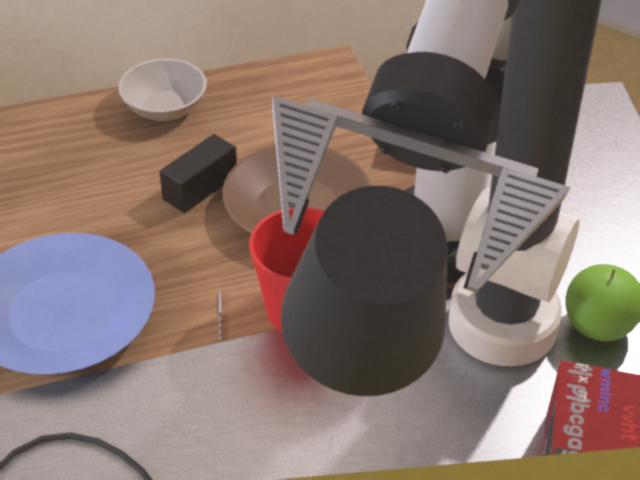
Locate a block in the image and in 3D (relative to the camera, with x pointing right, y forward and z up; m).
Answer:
[197, 173], at (-0.117, 1.076, 0.063)

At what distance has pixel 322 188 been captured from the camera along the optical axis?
3.657 feet

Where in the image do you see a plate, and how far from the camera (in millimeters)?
(70, 302), 1004 millimeters

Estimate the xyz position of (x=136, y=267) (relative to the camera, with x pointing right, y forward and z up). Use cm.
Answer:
(-16.6, 101.8, -2.5)

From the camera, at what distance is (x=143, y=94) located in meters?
1.214

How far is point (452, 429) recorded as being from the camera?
0.917m

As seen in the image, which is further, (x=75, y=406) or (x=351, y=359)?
(x=75, y=406)

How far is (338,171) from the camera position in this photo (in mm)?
1118

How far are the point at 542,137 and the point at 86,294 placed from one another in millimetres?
443

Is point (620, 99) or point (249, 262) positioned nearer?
point (249, 262)

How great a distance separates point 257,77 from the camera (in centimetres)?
124.8

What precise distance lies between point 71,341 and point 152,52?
27.52 inches

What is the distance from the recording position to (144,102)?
47.56 inches

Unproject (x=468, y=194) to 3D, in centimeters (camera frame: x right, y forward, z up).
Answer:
(12.9, 98.3, 4.0)

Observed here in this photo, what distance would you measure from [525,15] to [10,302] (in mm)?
532

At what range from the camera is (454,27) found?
0.603 meters

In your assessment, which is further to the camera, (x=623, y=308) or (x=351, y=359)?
(x=623, y=308)

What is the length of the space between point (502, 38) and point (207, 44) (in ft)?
2.555

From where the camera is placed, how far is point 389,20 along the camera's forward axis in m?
1.583
